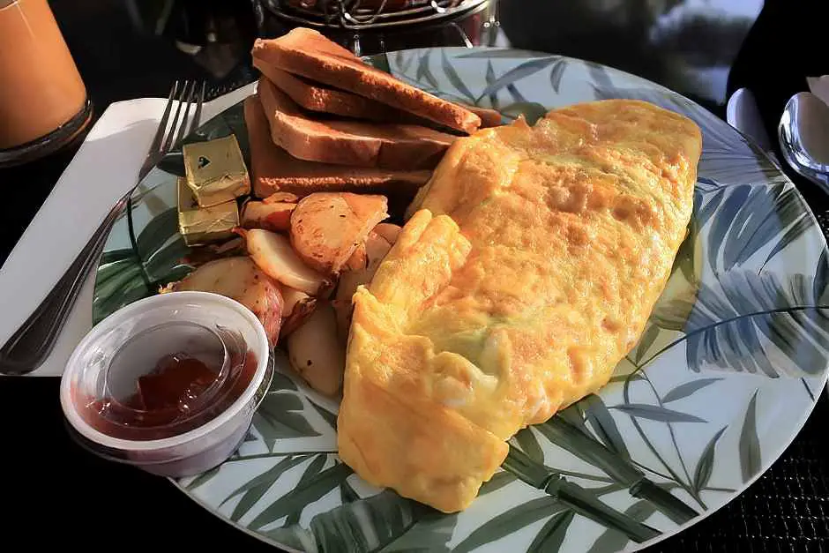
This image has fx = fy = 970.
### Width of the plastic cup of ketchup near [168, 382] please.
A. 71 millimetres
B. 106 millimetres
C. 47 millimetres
A

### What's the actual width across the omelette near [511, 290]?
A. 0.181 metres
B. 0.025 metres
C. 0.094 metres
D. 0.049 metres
C

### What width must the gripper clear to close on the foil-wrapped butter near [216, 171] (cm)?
2.6 centimetres.

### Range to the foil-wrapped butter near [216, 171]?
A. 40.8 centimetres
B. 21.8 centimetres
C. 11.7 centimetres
A

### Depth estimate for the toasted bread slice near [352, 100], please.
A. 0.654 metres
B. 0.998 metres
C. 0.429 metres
C

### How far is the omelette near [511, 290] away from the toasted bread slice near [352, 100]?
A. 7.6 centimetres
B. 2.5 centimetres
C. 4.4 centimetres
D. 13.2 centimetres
D

